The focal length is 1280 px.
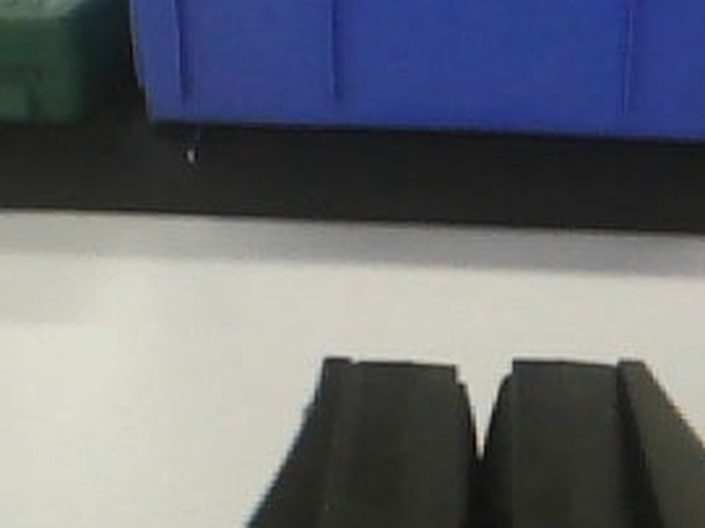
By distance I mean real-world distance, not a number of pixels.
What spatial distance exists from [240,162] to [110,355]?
206 mm

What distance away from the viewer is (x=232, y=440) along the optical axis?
586 millimetres

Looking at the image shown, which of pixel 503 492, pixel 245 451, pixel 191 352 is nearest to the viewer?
pixel 503 492

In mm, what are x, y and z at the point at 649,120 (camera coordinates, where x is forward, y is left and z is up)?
(807, -189, 90)

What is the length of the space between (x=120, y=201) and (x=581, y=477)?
74.7 cm

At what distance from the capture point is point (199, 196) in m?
0.822

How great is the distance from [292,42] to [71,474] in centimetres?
34.9

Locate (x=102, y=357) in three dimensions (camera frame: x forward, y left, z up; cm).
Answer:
(66.1, 12.1, -4.4)

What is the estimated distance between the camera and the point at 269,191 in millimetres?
819

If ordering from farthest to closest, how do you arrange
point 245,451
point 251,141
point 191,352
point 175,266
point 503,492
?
point 251,141
point 175,266
point 191,352
point 245,451
point 503,492

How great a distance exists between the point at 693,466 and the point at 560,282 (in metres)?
0.631

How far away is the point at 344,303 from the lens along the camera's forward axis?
0.710 metres

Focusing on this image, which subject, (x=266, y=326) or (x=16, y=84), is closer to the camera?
(x=266, y=326)

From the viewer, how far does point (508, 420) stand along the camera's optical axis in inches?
4.21

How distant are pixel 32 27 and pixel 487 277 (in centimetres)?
33.6

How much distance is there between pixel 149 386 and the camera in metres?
0.633

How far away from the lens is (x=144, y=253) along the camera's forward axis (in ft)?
2.539

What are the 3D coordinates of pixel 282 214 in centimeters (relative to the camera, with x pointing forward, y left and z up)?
(81.4, 4.3, 3.1)

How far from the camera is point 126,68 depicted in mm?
927

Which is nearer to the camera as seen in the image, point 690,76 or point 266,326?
point 266,326

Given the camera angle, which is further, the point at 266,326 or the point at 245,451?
the point at 266,326

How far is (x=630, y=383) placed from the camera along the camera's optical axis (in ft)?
0.370

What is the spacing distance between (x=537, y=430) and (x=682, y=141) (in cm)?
74.5
